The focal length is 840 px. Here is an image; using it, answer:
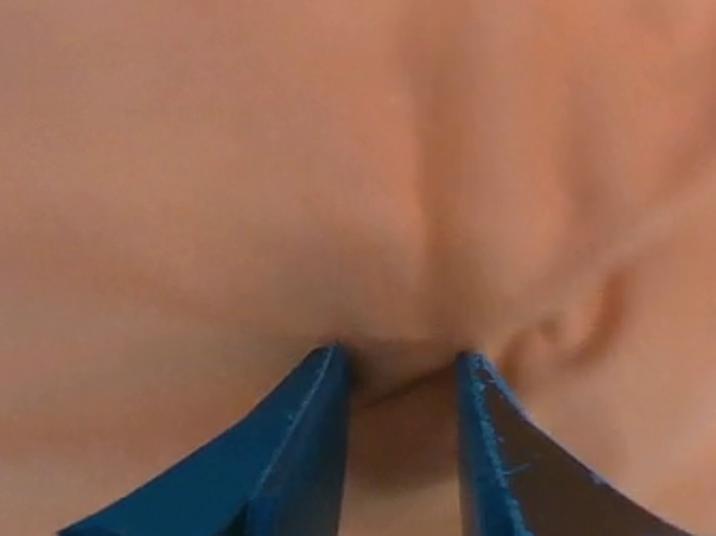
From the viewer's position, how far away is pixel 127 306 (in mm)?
147

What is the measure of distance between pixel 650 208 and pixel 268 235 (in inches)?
2.70

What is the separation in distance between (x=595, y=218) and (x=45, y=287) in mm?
95

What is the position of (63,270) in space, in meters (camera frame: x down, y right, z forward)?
(0.000, -0.049, 0.144)

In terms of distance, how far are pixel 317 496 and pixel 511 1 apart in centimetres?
8.6

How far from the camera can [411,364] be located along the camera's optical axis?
0.151 metres

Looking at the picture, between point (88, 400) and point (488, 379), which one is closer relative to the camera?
point (488, 379)

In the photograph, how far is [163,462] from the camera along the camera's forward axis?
155 mm

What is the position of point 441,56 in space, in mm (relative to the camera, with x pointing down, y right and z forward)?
(-36, 14, 140)

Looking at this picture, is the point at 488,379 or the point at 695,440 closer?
the point at 488,379

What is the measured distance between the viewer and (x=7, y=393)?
0.147m

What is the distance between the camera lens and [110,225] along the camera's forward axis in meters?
0.145

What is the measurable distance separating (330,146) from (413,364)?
0.137 ft

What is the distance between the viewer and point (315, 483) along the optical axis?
11.3cm

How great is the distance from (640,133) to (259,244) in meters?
0.070

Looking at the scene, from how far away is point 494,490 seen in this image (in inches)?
3.42

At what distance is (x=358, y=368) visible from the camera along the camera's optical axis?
152 millimetres

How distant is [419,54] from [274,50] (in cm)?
2.4

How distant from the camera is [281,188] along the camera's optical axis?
14.4 cm

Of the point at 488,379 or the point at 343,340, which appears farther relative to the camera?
the point at 343,340

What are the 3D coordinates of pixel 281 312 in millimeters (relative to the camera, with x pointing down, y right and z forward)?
(8, -13, 149)
